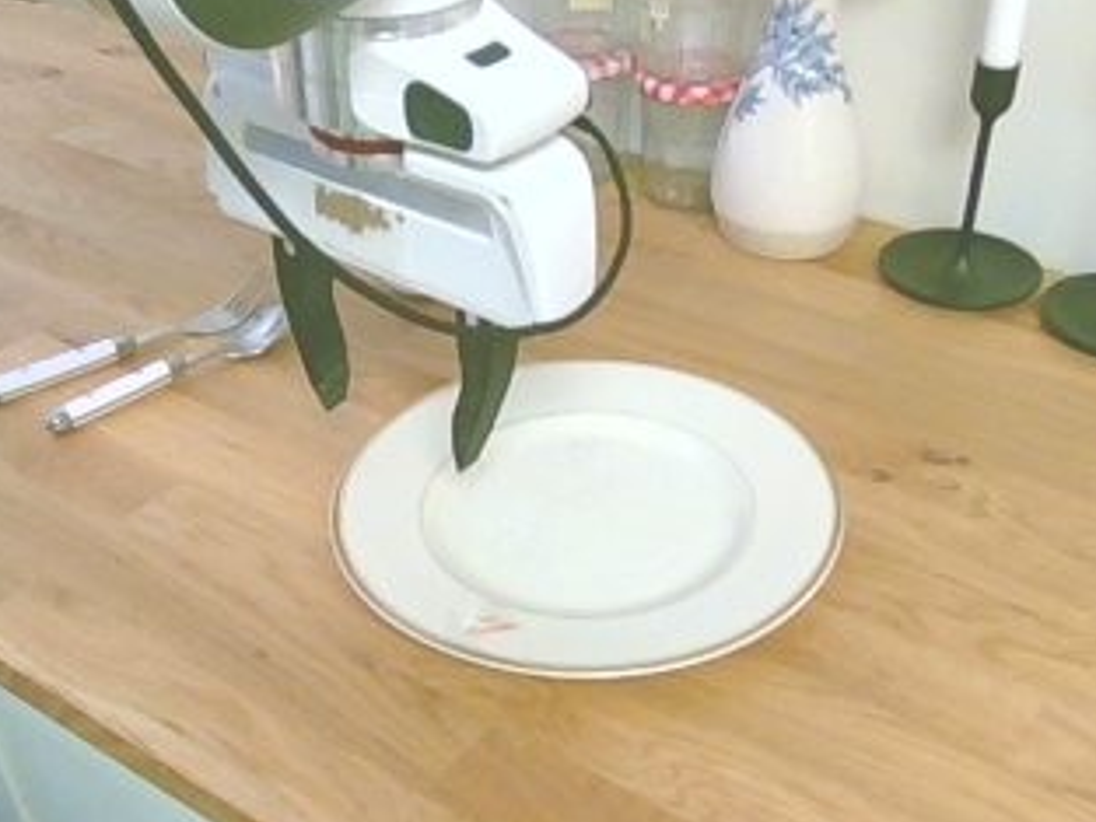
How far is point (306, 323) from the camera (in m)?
0.66
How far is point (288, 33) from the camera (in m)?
0.45
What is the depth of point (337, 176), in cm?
59.0
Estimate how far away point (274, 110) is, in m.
0.59
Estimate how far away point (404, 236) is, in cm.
58.3
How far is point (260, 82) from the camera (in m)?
0.59
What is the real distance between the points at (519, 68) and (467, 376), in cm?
14.2
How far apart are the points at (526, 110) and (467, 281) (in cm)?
8.4
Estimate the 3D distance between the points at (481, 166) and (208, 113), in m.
0.16
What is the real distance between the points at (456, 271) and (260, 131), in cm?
11.6
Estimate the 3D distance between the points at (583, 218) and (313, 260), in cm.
14.9
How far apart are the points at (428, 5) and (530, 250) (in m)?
0.10
